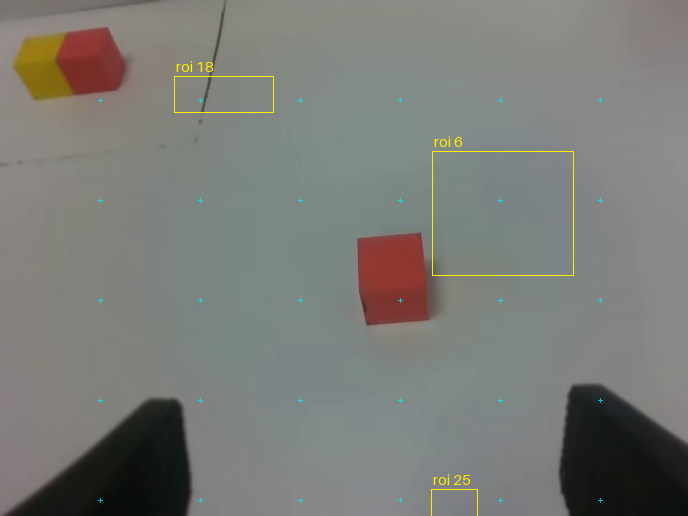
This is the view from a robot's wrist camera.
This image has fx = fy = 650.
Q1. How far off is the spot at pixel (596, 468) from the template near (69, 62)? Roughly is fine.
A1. 54 cm.

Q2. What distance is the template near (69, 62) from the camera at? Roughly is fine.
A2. 54 cm.

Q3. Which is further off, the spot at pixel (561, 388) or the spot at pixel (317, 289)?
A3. The spot at pixel (317, 289).

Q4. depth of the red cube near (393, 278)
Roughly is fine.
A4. 37 cm.

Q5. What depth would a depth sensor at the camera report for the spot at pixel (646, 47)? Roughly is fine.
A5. 52 cm.

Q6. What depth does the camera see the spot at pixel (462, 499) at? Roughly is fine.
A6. 33 cm.

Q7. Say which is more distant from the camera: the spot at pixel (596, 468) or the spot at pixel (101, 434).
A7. The spot at pixel (101, 434).

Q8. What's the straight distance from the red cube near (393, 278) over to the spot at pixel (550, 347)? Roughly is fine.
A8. 10 cm.

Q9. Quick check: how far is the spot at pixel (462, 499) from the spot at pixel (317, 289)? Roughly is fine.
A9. 15 cm.

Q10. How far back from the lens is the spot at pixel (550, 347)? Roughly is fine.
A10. 37 cm.

